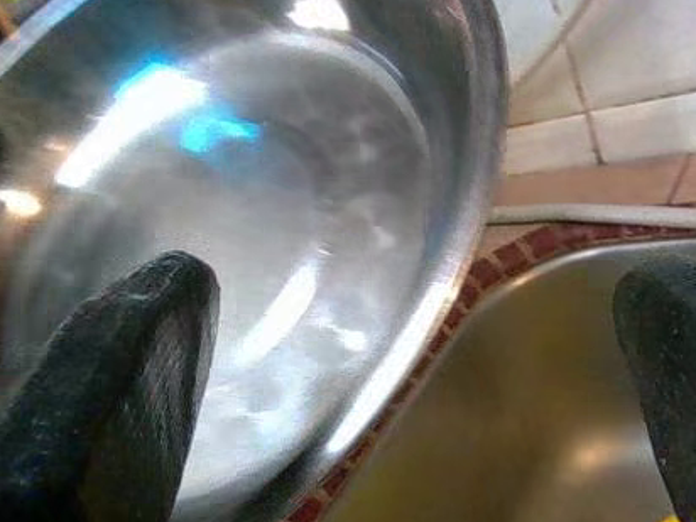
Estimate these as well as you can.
The estimated depth of the bowl at 252,191 from the camera is 17.2 centimeters.
Between point 217,65 and point 367,184, the one closer to the camera is point 367,184.
How much farther point 78,233 is than point 348,0 from the camera: 3.5 centimeters.
Measured from the camera, the closer of point 311,38 and point 274,345 is point 274,345.
The distance from the camera to point 325,458 comes out to 9.5 centimeters.
The estimated distance from point 217,65 to the bowl at 252,191 is 4.4 centimeters.
